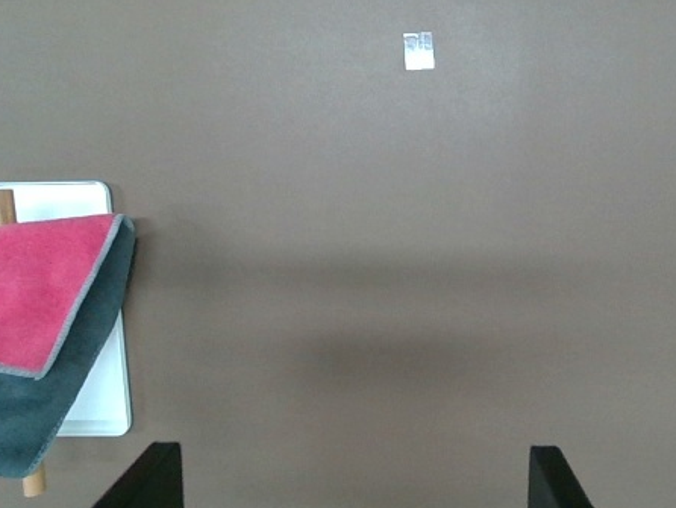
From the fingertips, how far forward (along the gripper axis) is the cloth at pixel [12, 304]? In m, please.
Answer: 0.268
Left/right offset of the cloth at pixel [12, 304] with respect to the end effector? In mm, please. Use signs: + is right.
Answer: -274
